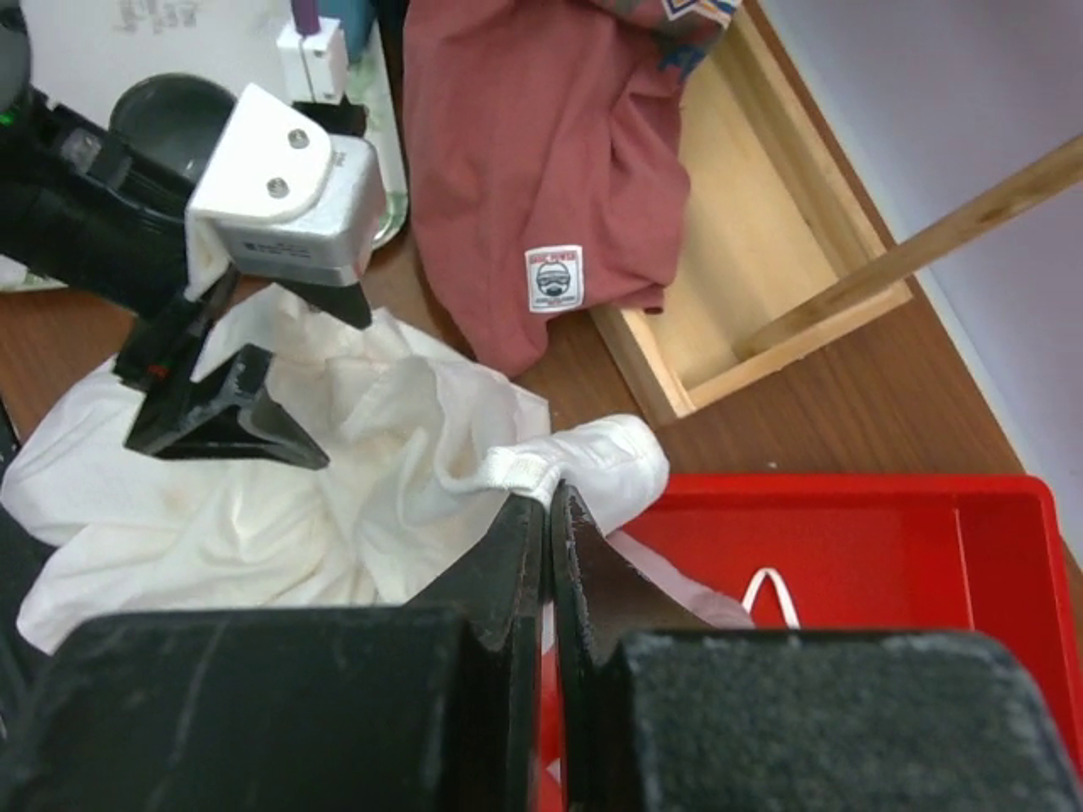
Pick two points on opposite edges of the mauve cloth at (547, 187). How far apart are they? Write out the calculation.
Physical size ≈ 19.4 cm
Endpoints: (412, 187), (687, 187)
Apparent size = 687 - 412 = 275 px
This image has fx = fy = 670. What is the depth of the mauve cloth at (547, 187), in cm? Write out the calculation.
Depth = focal length * physical size / apparent size = 670 * 19.4 / 275 = 47.3 cm
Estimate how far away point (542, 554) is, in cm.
10.3
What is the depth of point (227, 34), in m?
0.505
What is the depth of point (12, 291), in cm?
44.6
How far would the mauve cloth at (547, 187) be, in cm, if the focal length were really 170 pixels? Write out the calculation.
Depth = focal length * physical size / apparent size = 170 * 19.4 / 275 = 12.0 cm
